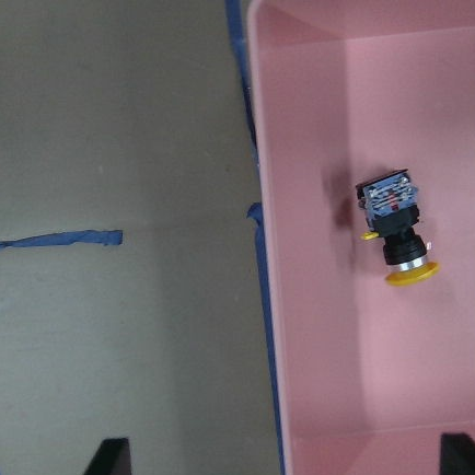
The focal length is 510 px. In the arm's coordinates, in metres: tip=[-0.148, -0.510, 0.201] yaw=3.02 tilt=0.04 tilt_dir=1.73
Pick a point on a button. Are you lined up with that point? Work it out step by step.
Button: pixel (397, 229)
Where the gripper would land: (258, 297)
Gap right in the picture ≈ 0.094 m
Gap up in the picture ≈ 0.052 m
Picture right, in the arm's axes = (cos(yaw), sin(yaw)) = (cos(3.02), sin(3.02)) = (-0.993, 0.121)
Picture up, in the arm's axes = (-sin(yaw), cos(yaw)) = (-0.121, -0.993)
Move = gap right × picture right + gap up × picture up = 0.094 × (-0.993, 0.121) + 0.052 × (-0.121, -0.993) = (-0.100, -0.040) m
Target = tip + move = (-0.148, -0.510) + (-0.100, -0.040) = (-0.248, -0.550) m
Length of the move = √((-0.100)² + (-0.040)²) = 0.108 m
Lined up (within 0.02 m)? 0.108 ≥ 0.02, so no
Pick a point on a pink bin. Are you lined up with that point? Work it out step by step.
Pink bin: pixel (313, 328)
Where the gripper would land: (258, 297)
Gap right in the picture ≈ 0.041 m
Gap up in the picture ≈ -0.026 m
Picture right, in the arm's axes = (cos(yaw), sin(yaw)) = (cos(3.02), sin(3.02)) = (-0.993, 0.121)
Picture up, in the arm's axes = (-sin(yaw), cos(yaw)) = (-0.121, -0.993)
Move = gap right × picture right + gap up × picture up = 0.041 × (-0.993, 0.121) + (-0.026) × (-0.121, -0.993) = (-0.038, 0.031) m
Target = tip + move = (-0.148, -0.510) + (-0.038, 0.031) = (-0.186, -0.479) m
Length of the move = √((-0.038)² + 0.031²) = 0.049 m
Lined up (within 0.02 m)? 0.049 ≥ 0.02, so no
